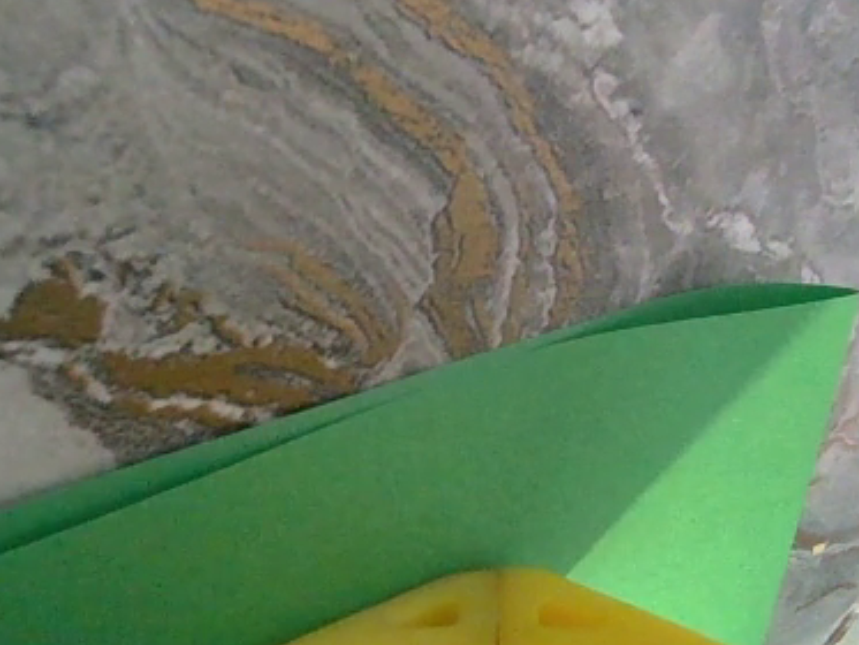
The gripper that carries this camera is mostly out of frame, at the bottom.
Input: teleop check: sideways distance from claw to the green paper at (627, 452)? In m, please.
Output: Right 0.014 metres.
Input: Report the green paper at (627, 452)'s offset above or below the gripper's aim line in the gripper frame. In m, please.
Output: Up 0.014 metres.
Input: From the fingertips, how far forward (along the gripper axis) is the green paper at (627, 452)? In m, please.
Output: Approx. 0.009 metres.
